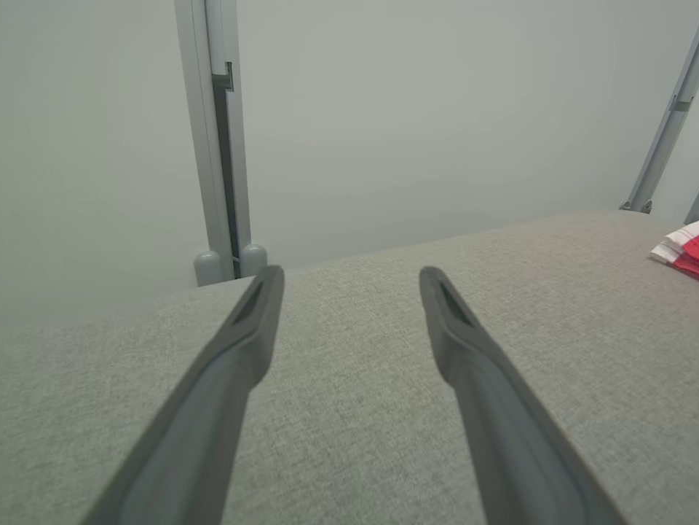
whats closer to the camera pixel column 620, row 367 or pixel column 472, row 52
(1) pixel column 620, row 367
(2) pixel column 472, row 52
1
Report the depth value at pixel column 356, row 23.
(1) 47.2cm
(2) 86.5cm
1
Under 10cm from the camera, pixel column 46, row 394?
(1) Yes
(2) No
2
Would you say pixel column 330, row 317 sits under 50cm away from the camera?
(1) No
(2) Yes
2
